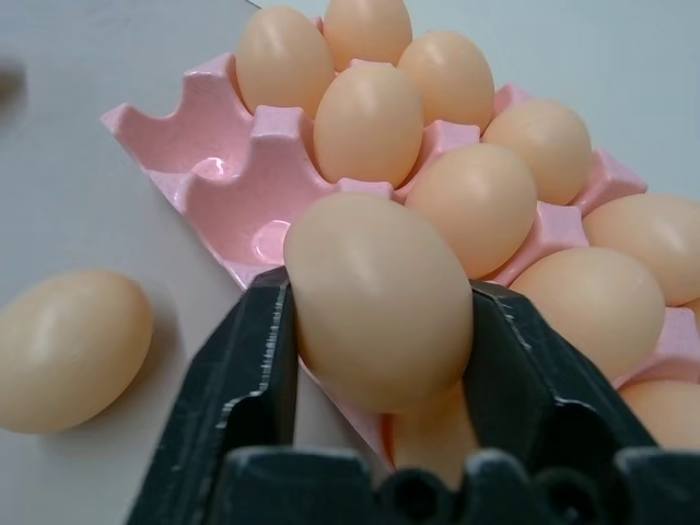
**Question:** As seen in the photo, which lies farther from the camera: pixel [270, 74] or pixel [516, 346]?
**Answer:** My answer is pixel [270, 74].

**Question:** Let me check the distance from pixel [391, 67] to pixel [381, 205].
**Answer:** 0.080 meters

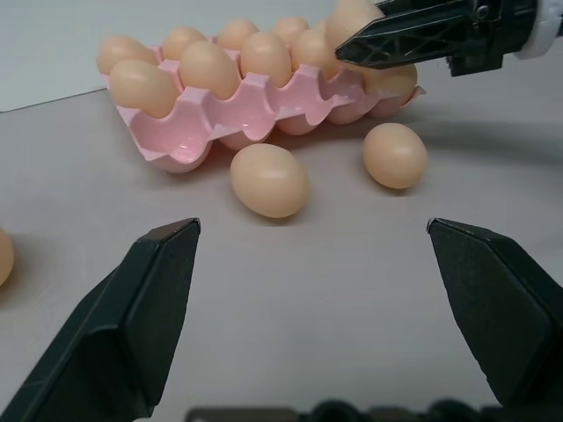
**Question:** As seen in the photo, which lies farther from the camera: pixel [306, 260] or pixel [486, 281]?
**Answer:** My answer is pixel [306, 260].

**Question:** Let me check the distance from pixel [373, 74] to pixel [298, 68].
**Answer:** 0.057 meters

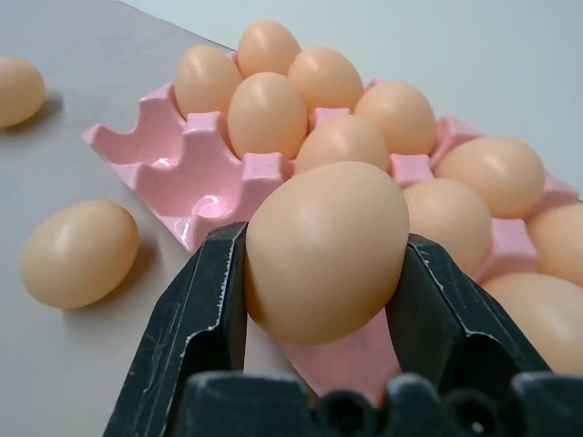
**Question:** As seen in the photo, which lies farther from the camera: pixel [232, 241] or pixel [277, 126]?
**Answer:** My answer is pixel [277, 126].

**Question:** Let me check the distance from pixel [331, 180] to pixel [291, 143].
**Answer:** 0.088 meters

